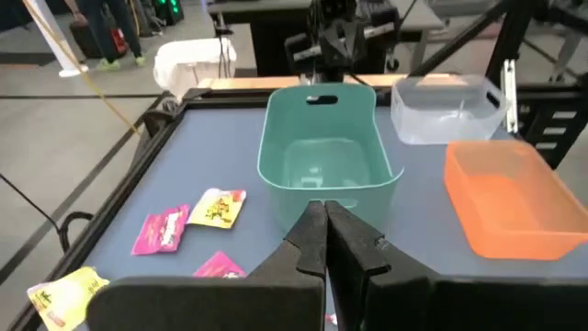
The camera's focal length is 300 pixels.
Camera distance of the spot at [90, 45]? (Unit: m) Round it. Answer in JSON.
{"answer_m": 3.78}
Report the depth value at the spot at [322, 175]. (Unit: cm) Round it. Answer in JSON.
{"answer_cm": 54}
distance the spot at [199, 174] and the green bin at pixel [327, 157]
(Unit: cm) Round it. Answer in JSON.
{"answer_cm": 25}
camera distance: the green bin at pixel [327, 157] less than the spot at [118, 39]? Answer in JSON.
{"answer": true}
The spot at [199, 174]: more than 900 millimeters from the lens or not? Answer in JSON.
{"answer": false}
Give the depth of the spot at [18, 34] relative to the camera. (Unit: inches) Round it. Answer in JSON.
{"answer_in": 181}
